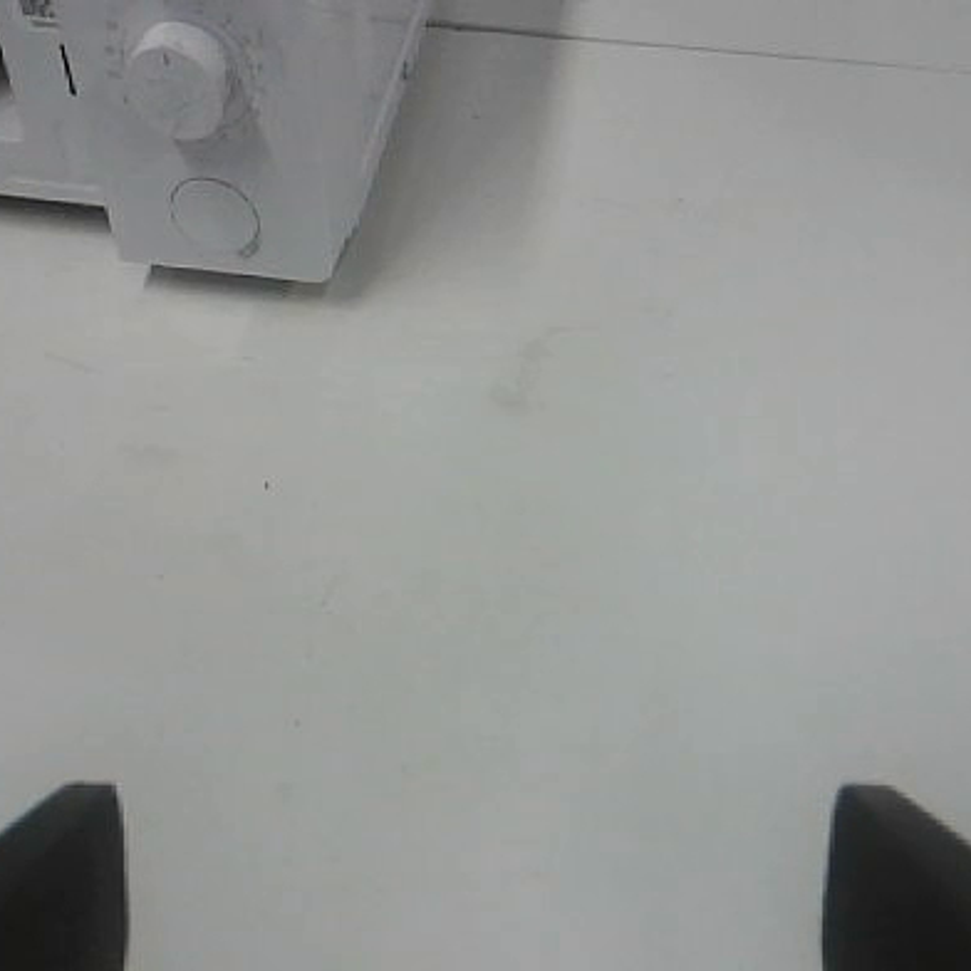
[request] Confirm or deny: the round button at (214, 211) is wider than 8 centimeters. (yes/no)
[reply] No
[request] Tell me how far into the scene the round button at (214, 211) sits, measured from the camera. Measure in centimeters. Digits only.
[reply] 49.7
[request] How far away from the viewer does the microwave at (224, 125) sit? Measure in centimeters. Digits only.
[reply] 46.4
